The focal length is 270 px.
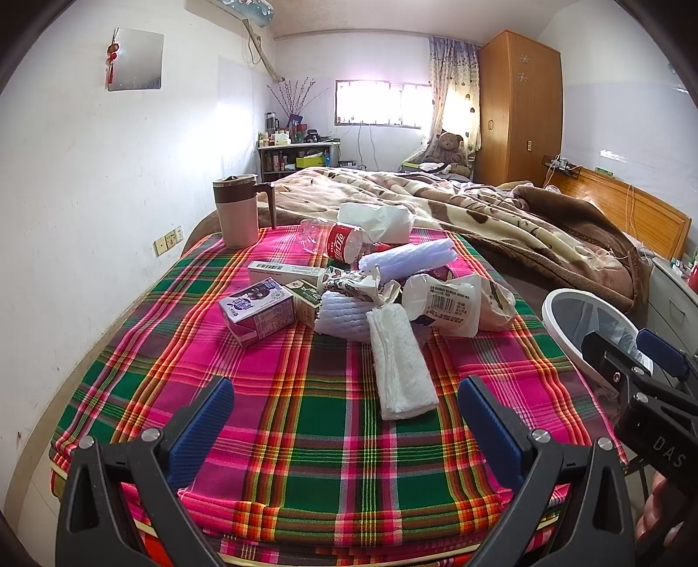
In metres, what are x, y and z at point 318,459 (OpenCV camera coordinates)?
(-0.019, 0.109, 0.164)

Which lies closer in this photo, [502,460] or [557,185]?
[502,460]

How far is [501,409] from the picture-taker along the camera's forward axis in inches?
3.10

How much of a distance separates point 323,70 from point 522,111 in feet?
6.162

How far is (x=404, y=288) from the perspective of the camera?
9.97 inches

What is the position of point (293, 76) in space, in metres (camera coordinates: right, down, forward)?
(-0.520, -2.258, 1.949)

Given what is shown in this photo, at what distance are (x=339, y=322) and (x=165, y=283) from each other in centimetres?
30.7

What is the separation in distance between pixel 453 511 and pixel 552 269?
668mm

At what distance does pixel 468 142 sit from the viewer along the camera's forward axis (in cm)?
206.8

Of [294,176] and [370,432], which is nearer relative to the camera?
[370,432]

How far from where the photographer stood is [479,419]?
0.086m

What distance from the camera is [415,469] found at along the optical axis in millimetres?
155

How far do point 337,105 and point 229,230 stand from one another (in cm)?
246.3

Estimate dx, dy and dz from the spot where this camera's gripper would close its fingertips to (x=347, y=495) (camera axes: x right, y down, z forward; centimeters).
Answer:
(0.1, 8.9, 1.0)

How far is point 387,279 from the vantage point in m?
0.277

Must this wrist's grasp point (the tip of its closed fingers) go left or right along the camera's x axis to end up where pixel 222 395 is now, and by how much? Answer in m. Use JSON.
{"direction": "left", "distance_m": 0.049}

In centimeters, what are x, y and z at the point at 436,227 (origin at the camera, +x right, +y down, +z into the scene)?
(24.5, -20.1, 68.2)

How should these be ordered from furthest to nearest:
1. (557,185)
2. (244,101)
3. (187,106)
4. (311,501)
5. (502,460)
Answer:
(244,101) → (557,185) → (187,106) → (311,501) → (502,460)

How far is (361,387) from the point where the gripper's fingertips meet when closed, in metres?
0.100

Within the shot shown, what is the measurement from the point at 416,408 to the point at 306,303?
0.150m

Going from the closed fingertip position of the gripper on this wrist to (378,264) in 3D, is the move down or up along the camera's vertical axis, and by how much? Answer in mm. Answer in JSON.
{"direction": "up", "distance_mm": 73}

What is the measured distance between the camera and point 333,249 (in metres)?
0.391

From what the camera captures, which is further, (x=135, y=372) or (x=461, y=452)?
(x=135, y=372)

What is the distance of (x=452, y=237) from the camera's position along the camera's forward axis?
20.66 inches

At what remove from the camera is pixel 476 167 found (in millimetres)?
2201

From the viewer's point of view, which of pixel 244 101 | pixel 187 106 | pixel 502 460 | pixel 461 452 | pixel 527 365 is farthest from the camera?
pixel 244 101

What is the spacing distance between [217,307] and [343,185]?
3.431 ft
